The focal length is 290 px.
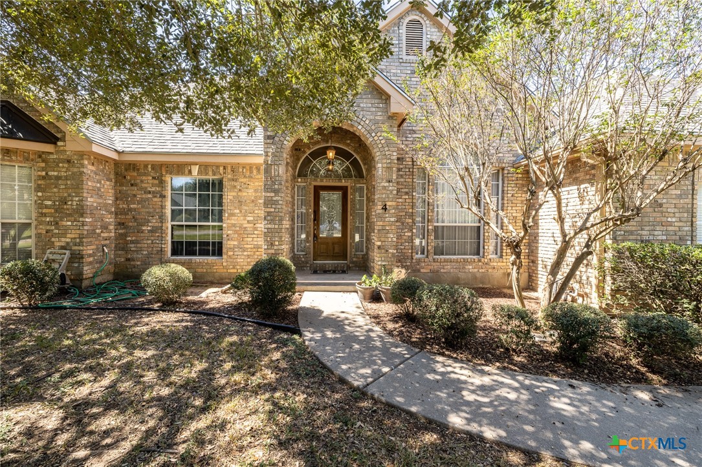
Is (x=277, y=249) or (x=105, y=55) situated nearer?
(x=105, y=55)

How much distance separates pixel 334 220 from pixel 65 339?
256 inches

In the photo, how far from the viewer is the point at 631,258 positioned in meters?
5.66

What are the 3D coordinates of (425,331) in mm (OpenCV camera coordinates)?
(1259, 1654, 4930)

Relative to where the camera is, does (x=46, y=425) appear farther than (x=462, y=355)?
No

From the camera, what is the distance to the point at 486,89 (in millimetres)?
5523

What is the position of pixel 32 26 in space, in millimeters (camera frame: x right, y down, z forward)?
(-4679, -3053, 4281)

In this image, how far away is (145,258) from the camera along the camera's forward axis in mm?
8328

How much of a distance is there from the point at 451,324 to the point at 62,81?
7918 millimetres

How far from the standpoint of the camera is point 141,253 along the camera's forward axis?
831cm

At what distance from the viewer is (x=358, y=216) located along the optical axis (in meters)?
9.16

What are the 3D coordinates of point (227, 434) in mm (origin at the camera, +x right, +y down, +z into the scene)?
(-1065, 1734, 2510)

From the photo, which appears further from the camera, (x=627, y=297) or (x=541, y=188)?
(x=541, y=188)

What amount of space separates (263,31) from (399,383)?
5526mm

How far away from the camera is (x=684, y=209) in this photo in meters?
6.15

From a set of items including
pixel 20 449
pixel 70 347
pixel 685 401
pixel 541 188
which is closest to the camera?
pixel 20 449

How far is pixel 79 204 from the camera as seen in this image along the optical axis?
7.11 metres

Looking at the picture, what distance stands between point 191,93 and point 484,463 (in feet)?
24.0

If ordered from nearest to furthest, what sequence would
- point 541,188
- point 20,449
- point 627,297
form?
point 20,449 → point 627,297 → point 541,188

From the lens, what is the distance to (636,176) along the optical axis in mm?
4867

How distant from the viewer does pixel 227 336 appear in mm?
4543

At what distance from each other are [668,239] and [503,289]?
136 inches

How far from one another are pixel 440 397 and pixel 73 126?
866cm
